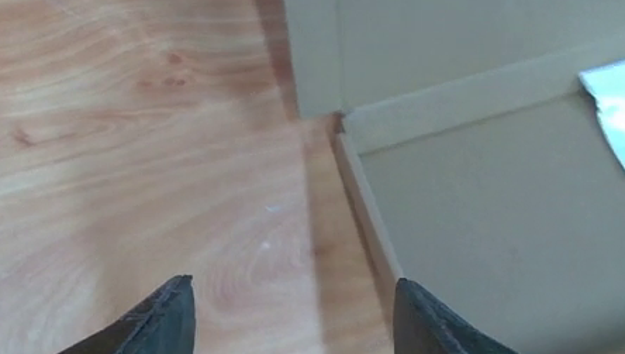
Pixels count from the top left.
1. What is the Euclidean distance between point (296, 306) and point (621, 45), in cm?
21.4 cm.
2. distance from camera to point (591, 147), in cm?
31.6 cm.
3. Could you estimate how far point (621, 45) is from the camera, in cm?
32.1 cm.
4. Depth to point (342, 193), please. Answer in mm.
313 mm.
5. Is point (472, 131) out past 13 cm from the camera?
Yes.
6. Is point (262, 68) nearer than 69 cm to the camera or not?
Yes.
